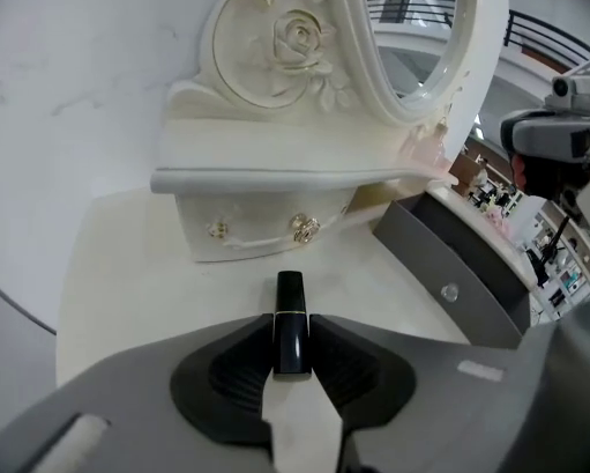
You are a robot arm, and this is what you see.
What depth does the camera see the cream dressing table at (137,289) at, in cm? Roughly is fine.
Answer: 11 cm.
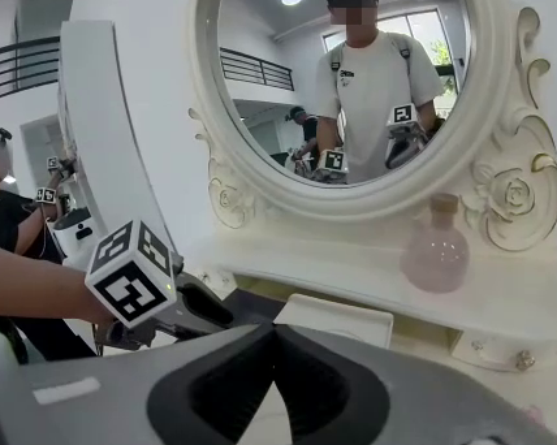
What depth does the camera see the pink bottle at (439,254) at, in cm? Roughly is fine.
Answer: 19 cm.
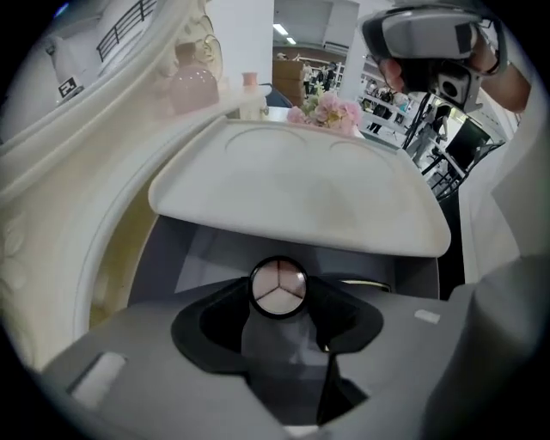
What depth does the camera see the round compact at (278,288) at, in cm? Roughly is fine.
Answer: 9 cm.
